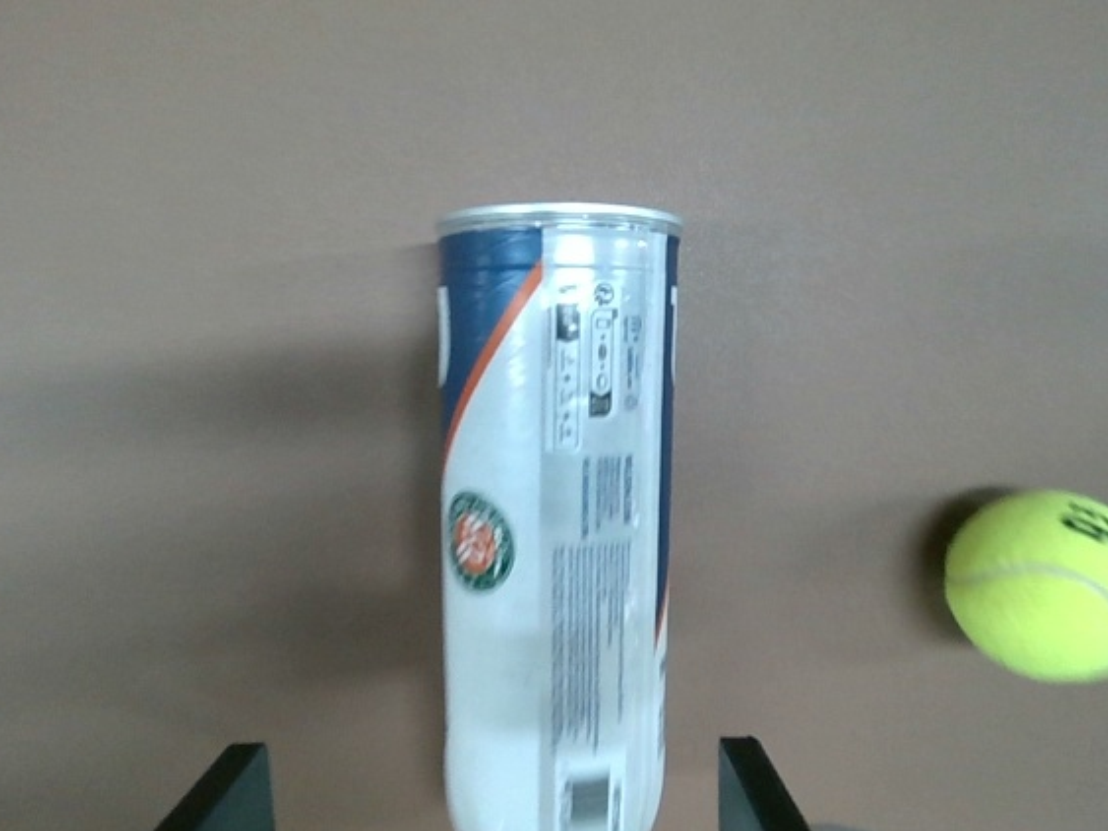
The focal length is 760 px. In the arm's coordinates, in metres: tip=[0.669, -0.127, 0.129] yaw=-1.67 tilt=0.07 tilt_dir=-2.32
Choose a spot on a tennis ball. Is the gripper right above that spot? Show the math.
Tennis ball: pixel (1055, 585)
Where the gripper would land: (494, 648)
Error right in the image ~ 0.185 m
Error up in the image ~ 0.007 m
Image right, in the arm's axes = (cos(yaw), sin(yaw)) = (cos(-1.67), sin(-1.67)) = (-0.099, -0.995)
Image up, in the arm's axes = (-sin(yaw), cos(yaw)) = (0.995, -0.099)
Move = error right * image right + error up * image up = 0.185 * (-0.099, -0.995) + 0.007 * (0.995, -0.099) = (-0.011, -0.185) m
New position = tip + move = (0.669, -0.127) + (-0.011, -0.185) = (0.658, -0.312) m
Distance to move = sqrt((-0.011)**2 + (-0.185)**2) = 0.185 m
Lined up (within 0.02 m)? 0.185 >= 0.02, so no
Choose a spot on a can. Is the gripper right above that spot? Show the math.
Can: pixel (555, 304)
Where the gripper would land: (494, 648)
Error right in the image ~ 0.018 m
Error up in the image ~ 0.097 m
Image right, in the arm's axes = (cos(yaw), sin(yaw)) = (cos(-1.67), sin(-1.67)) = (-0.099, -0.995)
Image up, in the arm's axes = (-sin(yaw), cos(yaw)) = (0.995, -0.099)
Move = error right * image right + error up * image up = 0.018 * (-0.099, -0.995) + 0.097 * (0.995, -0.099) = (0.095, -0.028) m
New position = tip + move = (0.669, -0.127) + (0.095, -0.028) = (0.764, -0.155) m
Distance to move = sqrt(0.095**2 + (-0.028)**2) = 0.099 m
Lined up (within 0.02 m)? 0.099 >= 0.02, so no
